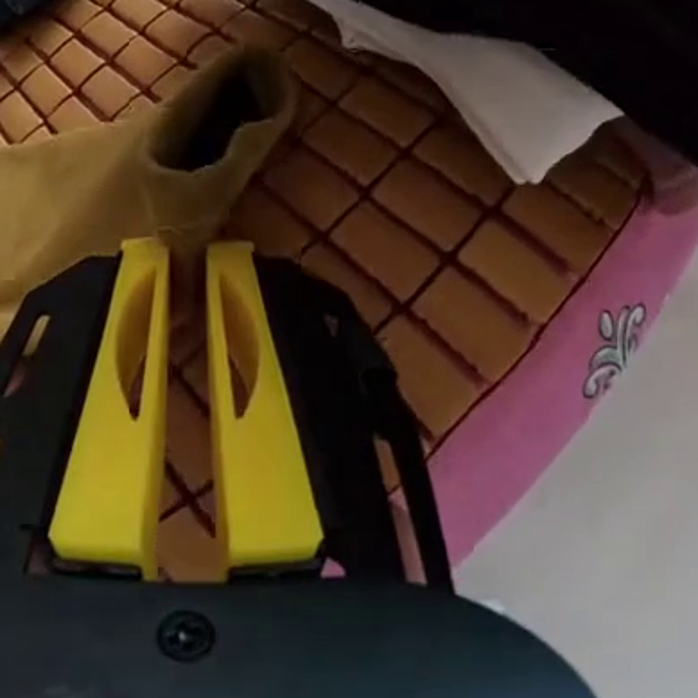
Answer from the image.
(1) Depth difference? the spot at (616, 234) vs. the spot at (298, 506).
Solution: Looks like 5.1 in.
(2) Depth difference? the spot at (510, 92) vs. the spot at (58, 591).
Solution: Looks like 3.9 in.
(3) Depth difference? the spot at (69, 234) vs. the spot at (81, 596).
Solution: Looks like 5.8 in.
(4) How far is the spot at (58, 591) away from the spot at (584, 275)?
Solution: About 8.0 in apart.
